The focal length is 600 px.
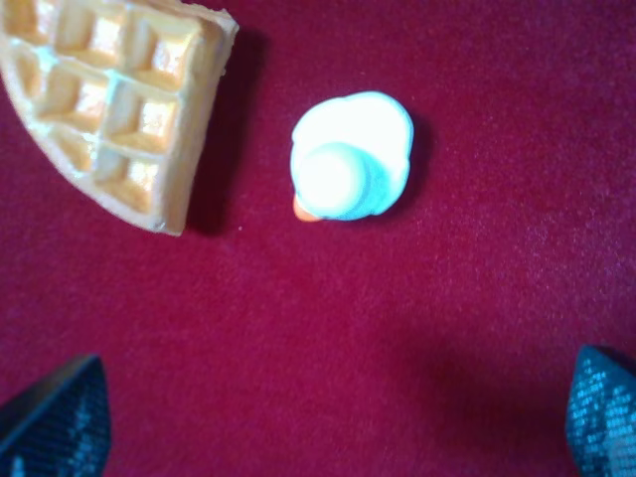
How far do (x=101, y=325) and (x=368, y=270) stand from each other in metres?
0.118

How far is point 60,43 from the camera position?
207 mm

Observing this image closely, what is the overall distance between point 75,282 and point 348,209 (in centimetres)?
12.9

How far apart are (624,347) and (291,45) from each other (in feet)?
0.602

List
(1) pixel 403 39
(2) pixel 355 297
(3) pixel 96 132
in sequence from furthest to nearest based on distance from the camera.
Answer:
1. (2) pixel 355 297
2. (1) pixel 403 39
3. (3) pixel 96 132

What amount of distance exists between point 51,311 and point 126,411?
2.17 inches

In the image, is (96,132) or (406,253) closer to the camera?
(96,132)

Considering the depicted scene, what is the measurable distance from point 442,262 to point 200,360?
0.369 ft

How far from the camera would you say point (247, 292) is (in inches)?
10.04

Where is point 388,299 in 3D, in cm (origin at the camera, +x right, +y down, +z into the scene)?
(3.0, 2.4, 25.2)

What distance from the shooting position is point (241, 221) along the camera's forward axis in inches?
9.82

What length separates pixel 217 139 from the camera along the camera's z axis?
0.244 metres

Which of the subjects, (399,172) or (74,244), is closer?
(399,172)

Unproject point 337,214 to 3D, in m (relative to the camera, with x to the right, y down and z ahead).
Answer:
(0.007, -0.010, 0.207)

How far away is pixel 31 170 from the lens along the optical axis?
25.0 cm

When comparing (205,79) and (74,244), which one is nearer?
(205,79)

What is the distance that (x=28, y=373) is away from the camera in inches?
10.52

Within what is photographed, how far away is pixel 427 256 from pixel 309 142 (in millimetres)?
71

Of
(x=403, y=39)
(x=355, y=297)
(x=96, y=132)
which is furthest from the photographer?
(x=355, y=297)

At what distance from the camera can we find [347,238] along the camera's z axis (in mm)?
248

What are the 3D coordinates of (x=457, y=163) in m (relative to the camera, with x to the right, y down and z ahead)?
(0.057, -0.032, 0.240)

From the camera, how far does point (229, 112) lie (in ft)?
0.792

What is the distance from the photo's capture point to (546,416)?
0.848 ft
